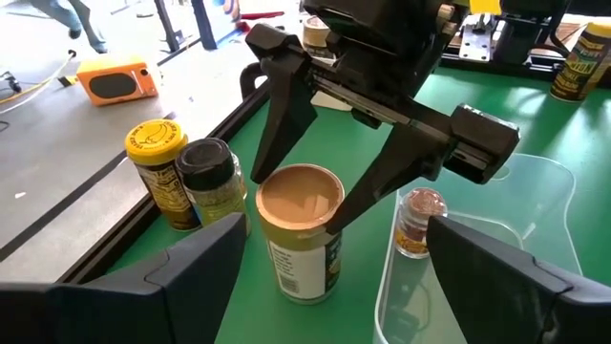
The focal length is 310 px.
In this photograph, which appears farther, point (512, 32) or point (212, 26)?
point (212, 26)

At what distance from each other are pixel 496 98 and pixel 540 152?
0.428 ft

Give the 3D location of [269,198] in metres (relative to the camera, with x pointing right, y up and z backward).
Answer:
(-0.026, -0.015, -0.208)

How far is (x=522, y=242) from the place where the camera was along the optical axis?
297mm

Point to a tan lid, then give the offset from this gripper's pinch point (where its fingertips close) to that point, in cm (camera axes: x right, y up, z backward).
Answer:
[301, 203], offset (-1.5, 0.1, -9.8)

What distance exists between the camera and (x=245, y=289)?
276 mm

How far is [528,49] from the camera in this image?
51.0 cm

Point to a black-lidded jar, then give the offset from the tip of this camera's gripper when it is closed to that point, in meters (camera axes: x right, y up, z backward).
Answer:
[211, 182], offset (-0.086, 0.014, -0.134)

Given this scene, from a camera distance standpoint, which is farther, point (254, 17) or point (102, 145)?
point (254, 17)

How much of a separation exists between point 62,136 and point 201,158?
2.330 metres

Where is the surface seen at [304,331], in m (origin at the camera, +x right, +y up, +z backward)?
(-0.003, -0.126, -0.249)

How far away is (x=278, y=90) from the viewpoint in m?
0.205

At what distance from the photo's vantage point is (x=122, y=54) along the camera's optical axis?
2.294m

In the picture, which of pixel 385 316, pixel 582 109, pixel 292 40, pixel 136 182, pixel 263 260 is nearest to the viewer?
pixel 292 40

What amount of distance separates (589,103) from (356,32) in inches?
19.71

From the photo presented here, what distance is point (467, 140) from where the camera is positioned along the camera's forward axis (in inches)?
5.98

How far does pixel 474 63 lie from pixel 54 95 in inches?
117.80

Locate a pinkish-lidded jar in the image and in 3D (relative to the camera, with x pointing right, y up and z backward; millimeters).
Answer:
(420, 219), at (93, -37, -256)

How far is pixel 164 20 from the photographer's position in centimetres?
276.2

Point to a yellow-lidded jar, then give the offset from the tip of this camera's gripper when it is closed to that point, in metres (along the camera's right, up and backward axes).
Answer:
(155, 172), offset (-0.141, 0.021, -0.153)

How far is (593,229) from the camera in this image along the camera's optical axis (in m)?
0.306
